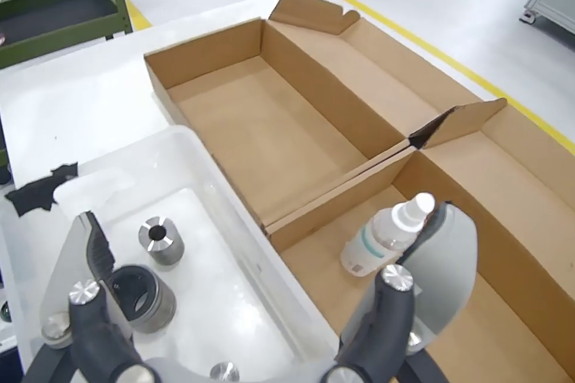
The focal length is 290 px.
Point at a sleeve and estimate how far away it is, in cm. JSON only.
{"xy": [161, 244], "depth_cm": 28.0}
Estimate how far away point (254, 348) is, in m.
0.278
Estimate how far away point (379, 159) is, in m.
0.309
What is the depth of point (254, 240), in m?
0.240
